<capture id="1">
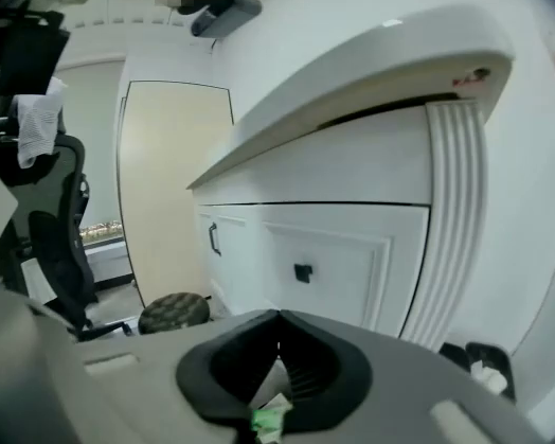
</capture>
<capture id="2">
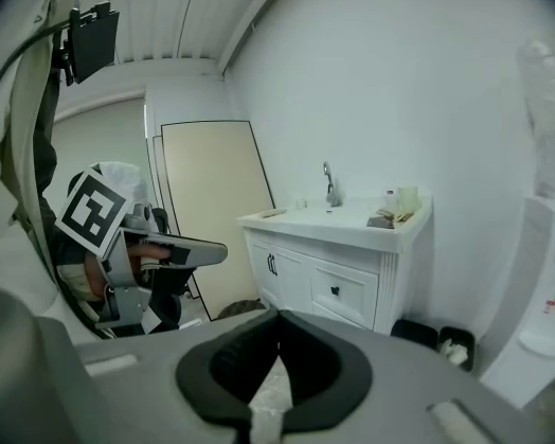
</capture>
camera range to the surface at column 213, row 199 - 51.2 inches.
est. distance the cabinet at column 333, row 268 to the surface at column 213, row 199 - 44.3 inches.
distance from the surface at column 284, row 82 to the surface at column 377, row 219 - 47.4 inches.
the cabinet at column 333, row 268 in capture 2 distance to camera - 20.2 inches.
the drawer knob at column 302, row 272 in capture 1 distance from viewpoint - 9.3 inches.
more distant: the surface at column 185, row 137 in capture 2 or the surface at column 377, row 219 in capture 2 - The surface at column 185, row 137 in capture 2.
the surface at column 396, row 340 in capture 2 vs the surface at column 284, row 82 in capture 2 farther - The surface at column 284, row 82 in capture 2.
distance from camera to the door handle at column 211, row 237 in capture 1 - 23.1 inches.
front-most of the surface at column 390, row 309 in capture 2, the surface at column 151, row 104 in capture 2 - The surface at column 390, row 309 in capture 2.
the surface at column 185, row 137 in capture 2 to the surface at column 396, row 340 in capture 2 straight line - 66.3 inches.
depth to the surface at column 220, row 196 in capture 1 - 17.9 inches.
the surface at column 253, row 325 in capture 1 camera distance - 3.1 inches.
